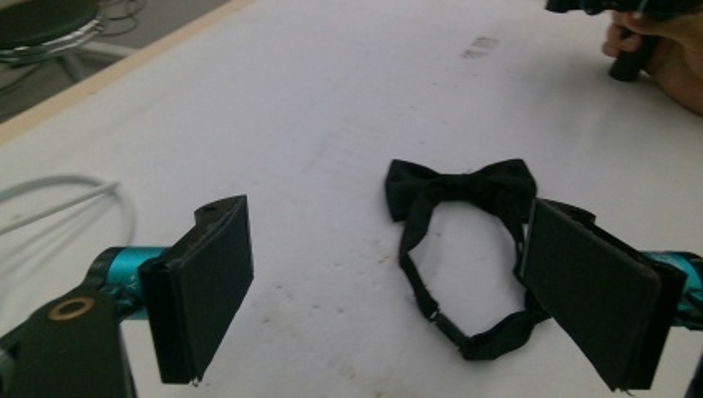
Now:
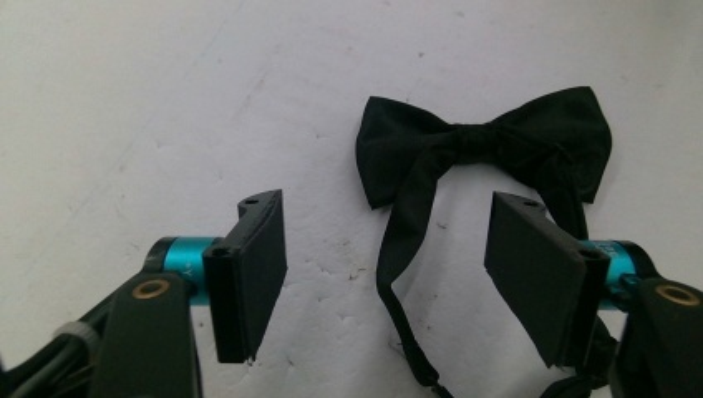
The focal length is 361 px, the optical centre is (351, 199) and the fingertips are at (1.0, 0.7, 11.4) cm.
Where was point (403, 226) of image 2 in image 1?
[412, 226]
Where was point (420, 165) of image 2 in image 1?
[422, 193]
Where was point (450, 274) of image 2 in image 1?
[445, 261]
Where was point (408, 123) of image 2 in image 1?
[415, 174]
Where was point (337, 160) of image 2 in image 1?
[370, 195]
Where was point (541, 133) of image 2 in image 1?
[495, 180]
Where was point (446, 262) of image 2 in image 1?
[442, 254]
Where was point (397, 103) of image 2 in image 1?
[409, 163]
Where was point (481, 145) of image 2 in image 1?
[460, 185]
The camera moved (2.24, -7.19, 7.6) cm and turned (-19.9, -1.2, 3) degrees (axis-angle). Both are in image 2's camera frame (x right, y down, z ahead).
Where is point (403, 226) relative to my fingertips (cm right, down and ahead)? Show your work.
In image 1: (412, 226)
Lens distortion: small
With the camera's turn undone = (412, 226) rotated by (19.9, 1.2, -3) degrees = (420, 94)
Parallax in y = 94 − 226 = -132 px
Pixels from centre = 94 − 199 = -105 px
Depth = (focal length × move down − pixels from centre × move ahead) / parallax = (361 × (-7.19) − (-105) × 7.6) / (-132) = (-2595.59 − (-798)) / (-132) = -1797.59 / (-132) = 13.6 cm
Right of the camera = (x − centre x) × depth / focal length = (403 − 351) × 13.6 / 361 = 2.0 cm
Down from the camera = (y − centre y) × depth / focal length = (226 − 199) × 13.6 / 361 = 1.0 cm
Offset = (right, down, depth) − fingertips = (2.0, 1.0, 13.6) − (1.0, 0.7, 11.4) = (1.0, 0.3, 2.2) cm
If I closed now, would that point be between the fingertips? no
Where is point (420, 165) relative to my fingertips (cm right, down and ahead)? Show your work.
In image 1: (422, 193)
Lens distortion: small
With the camera's turn undone = (422, 193) rotated by (19.9, 1.2, -3) degrees = (431, 57)
Parallax in y = 57 − 165 = -108 px
Pixels from centre = 57 − 199 = -142 px
Depth = (focal length × move down − pixels from centre × move ahead) / parallax = (361 × (-7.19) − (-142) × 7.6) / (-108) = (-2595.59 − (-1079.2)) / (-108) = -1516.39 / (-108) = 14.0 cm
Right of the camera = (x − centre x) × depth / focal length = (420 − 351) × 14.0 / 361 = 2.7 cm
Down from the camera = (y − centre y) × depth / focal length = (165 − 199) × 14.0 / 361 = -1.3 cm
Offset = (right, down, depth) − fingertips = (2.7, -1.3, 14.0) − (1.0, 0.7, 11.4) = (1.7, -2.0, 2.6) cm
If I closed now, would that point be between the fingertips? no
